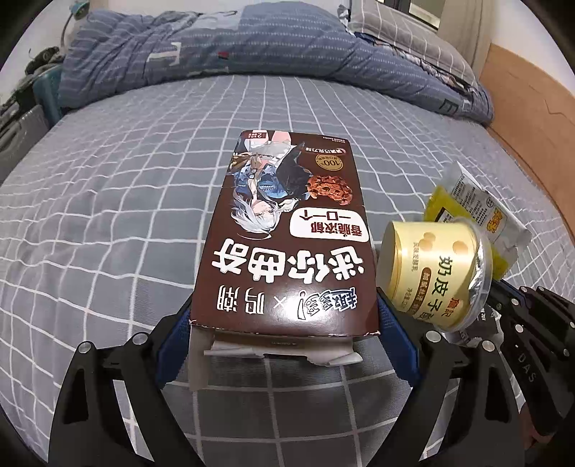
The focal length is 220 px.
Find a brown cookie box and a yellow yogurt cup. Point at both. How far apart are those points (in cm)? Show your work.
Brown cookie box: at (287, 236), depth ≈ 11.3 cm
Yellow yogurt cup: at (431, 273), depth ≈ 10.9 cm
Difference across the image ≈ 8.7 cm
Depth difference = 11.3 - 10.9 = 0.4 cm
Straight-line distance = sqrt(difference across the image^2 + depth difference^2) = sqrt(8.7^2 + 0.4^2) = 8.7 cm
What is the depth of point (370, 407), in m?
0.106
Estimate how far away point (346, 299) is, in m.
0.097
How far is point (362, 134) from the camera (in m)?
0.348
